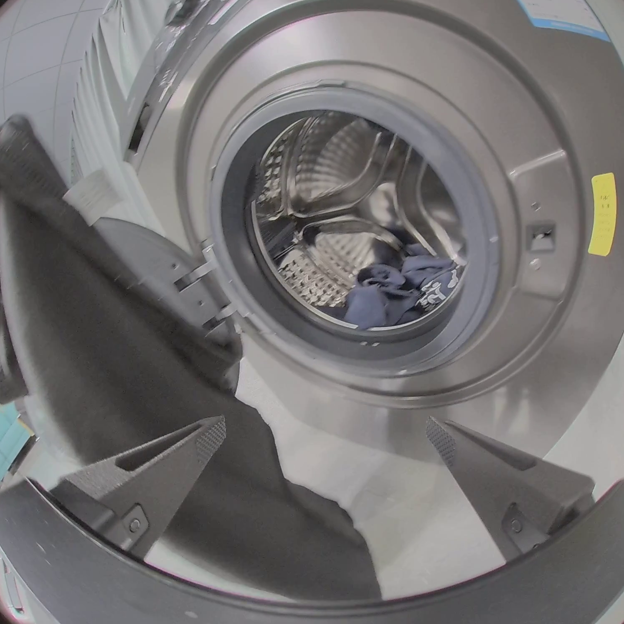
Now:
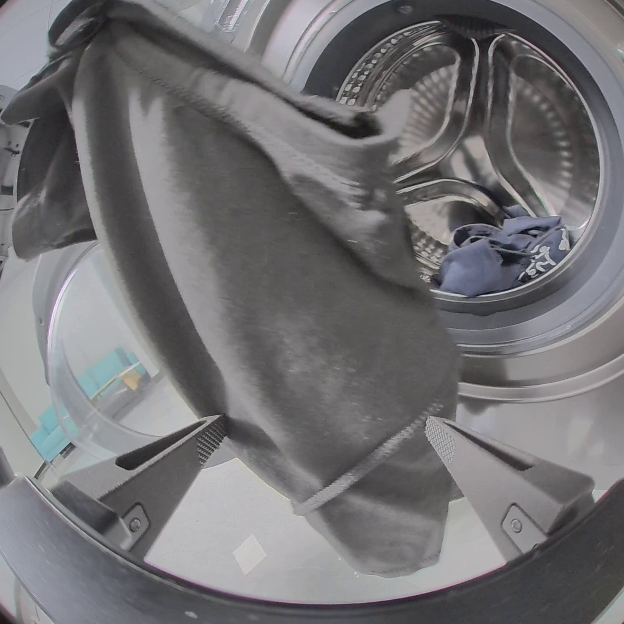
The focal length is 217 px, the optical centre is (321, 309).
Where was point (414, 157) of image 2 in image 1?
[337, 193]
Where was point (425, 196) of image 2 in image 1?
[341, 230]
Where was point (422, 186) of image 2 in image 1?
[339, 220]
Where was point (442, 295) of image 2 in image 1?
[344, 325]
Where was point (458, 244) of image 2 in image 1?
[360, 282]
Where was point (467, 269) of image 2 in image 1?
[362, 307]
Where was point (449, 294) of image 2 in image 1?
[349, 325]
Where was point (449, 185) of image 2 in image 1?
[361, 224]
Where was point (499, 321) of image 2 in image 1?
[374, 355]
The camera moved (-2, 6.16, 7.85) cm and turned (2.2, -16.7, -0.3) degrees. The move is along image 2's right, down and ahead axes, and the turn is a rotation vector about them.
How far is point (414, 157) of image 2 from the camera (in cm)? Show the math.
In image 1: (337, 193)
Lens distortion: too large to triangulate
Depth ≈ 35.5 cm
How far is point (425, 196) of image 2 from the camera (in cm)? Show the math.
In image 1: (341, 230)
Lens distortion: too large to triangulate
Depth ≈ 39.2 cm
